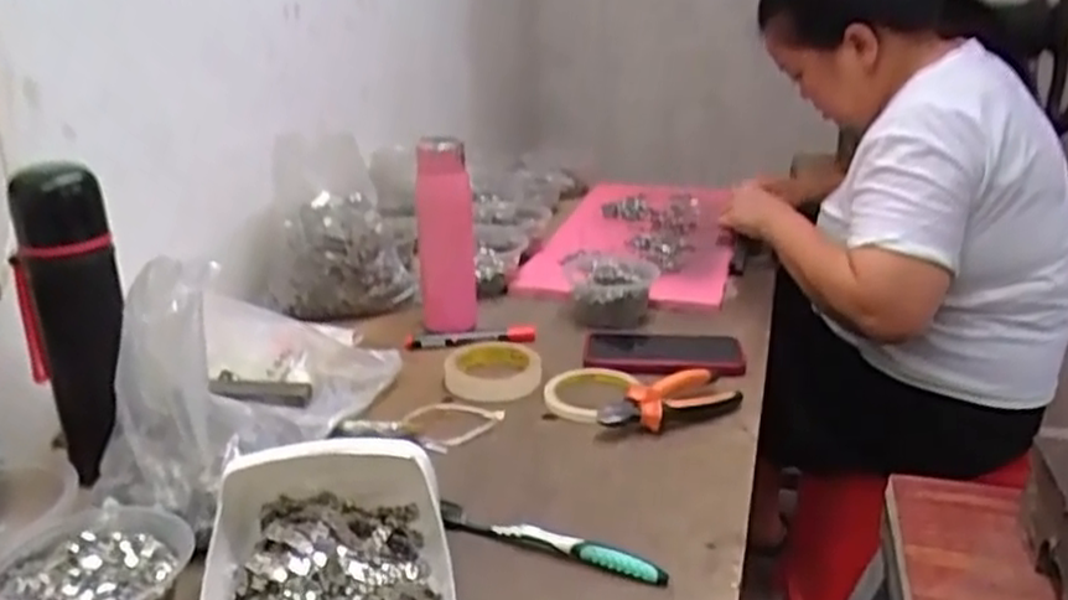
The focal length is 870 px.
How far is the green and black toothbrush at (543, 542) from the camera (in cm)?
62.1
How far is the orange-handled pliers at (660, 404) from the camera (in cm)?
80.6
